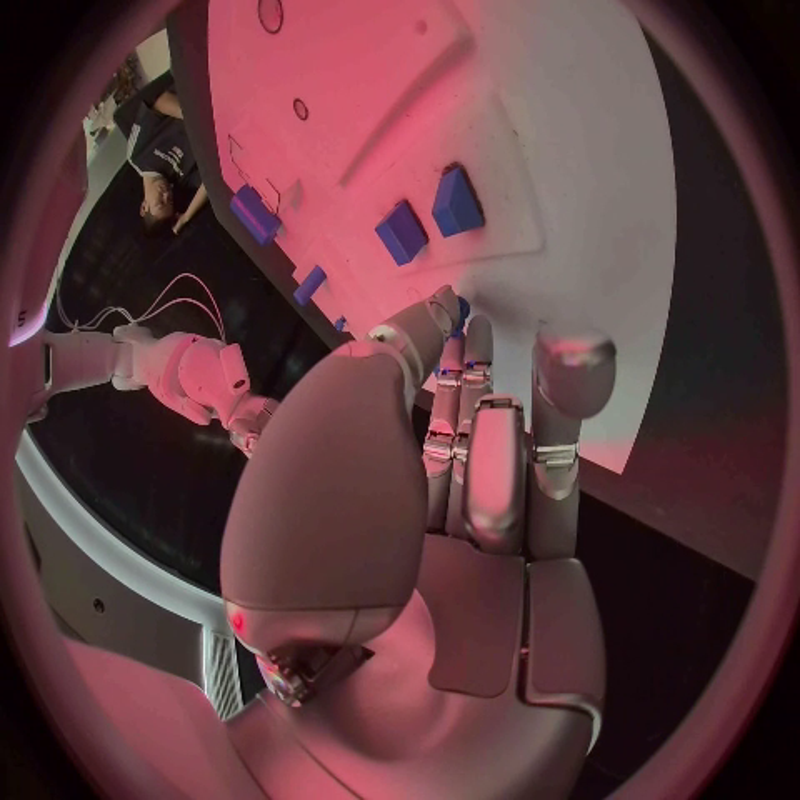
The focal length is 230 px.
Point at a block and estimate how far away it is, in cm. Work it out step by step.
Position in the image: (400, 232)
Endpoints: (390, 214), (415, 253)
Size in pixels = sqrt((415 - 390)**2 + (253 - 214)**2) = 46 px
Actual size ~ 2.0 cm
Distance from the camera = focal length * actual size / size in pixels = 230 * 2.0 / 46 = 10.0 cm
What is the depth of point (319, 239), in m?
0.189
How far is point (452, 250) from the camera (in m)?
0.106
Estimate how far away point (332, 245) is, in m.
0.192
